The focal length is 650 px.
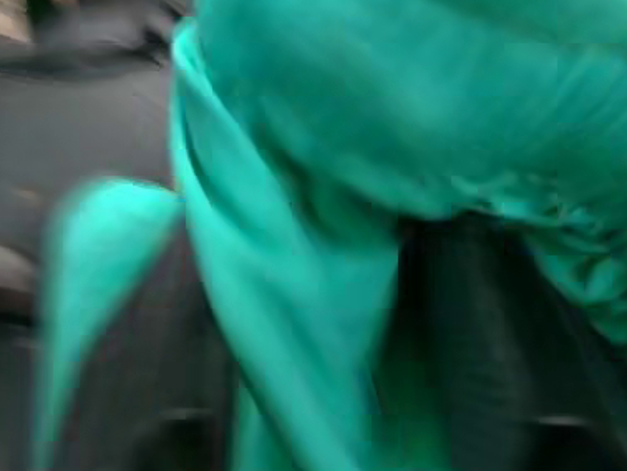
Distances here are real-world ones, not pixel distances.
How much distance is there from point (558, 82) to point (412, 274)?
0.028 metres

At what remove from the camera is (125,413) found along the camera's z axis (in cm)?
6.1

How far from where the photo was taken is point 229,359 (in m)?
0.066

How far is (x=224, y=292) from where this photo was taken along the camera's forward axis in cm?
6.6

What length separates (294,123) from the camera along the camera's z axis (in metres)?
0.065

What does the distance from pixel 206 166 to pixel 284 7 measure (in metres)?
0.018

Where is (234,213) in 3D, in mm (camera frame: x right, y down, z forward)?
(-8, -2, 67)

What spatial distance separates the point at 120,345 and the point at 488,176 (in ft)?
0.132

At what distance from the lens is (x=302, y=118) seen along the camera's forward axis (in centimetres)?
6.5

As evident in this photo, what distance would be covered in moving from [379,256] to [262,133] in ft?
0.062

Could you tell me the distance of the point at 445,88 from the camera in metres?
0.060

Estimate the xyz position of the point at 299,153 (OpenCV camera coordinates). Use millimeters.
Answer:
(-1, -9, 67)

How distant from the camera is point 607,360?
63 mm

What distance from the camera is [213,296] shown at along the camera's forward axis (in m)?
0.067

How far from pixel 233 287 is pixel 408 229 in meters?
0.021

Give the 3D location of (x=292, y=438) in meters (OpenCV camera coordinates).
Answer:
(-0.002, 0.021, 0.069)

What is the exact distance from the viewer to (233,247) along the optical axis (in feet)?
0.218
